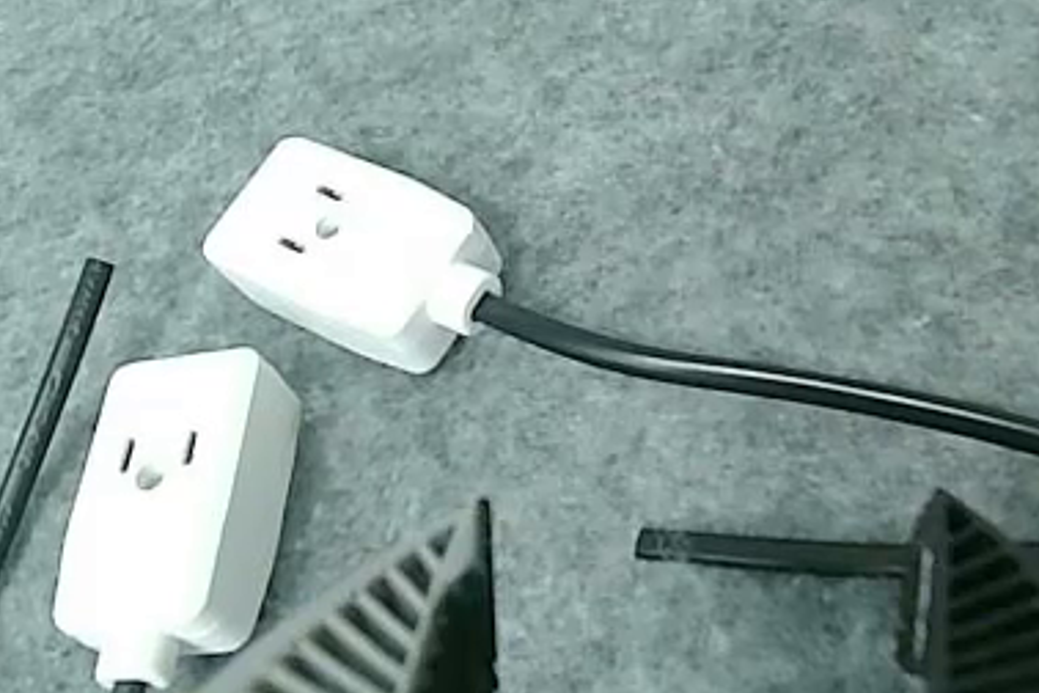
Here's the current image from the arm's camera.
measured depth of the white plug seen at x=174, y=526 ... 20.4 centimetres
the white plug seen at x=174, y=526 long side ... 5.5 centimetres
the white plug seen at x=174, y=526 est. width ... 3.4 centimetres
